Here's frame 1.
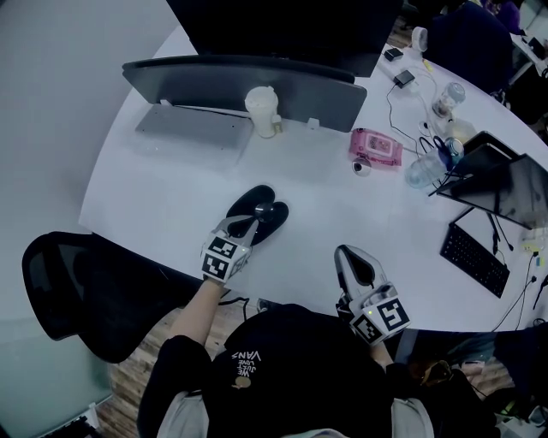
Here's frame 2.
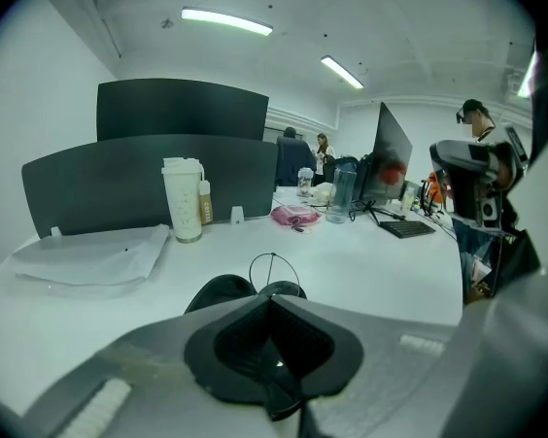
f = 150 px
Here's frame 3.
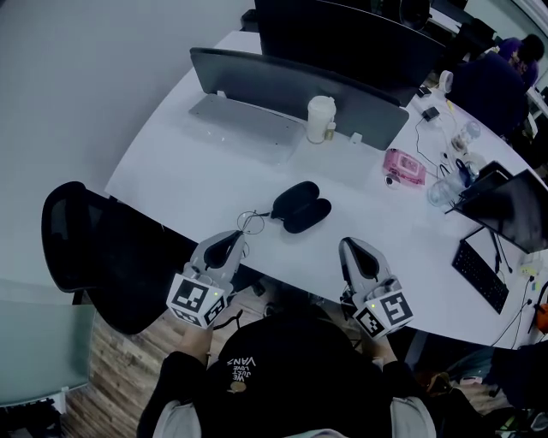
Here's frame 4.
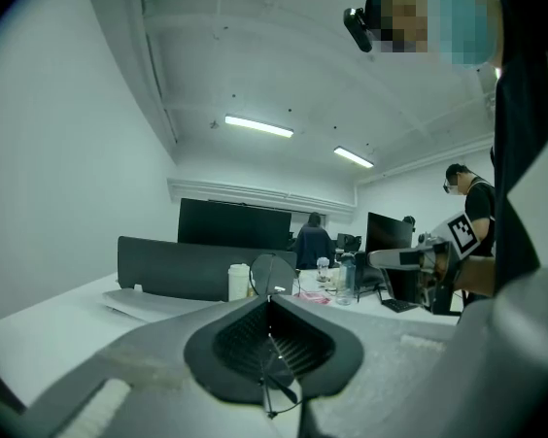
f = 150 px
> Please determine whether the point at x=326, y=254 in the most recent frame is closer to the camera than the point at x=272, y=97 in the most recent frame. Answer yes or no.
yes
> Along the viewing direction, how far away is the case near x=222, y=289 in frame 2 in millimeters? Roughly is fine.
189
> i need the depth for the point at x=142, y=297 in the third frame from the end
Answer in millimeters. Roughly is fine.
163
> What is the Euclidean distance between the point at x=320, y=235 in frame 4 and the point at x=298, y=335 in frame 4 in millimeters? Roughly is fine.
1575
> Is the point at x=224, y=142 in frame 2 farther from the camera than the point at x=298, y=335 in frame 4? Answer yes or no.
yes
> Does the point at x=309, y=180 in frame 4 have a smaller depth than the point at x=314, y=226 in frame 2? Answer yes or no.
no
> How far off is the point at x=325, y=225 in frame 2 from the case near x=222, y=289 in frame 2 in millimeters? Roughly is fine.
430
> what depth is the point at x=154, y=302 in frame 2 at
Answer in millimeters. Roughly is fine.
163
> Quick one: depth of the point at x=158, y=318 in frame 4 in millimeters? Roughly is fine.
313
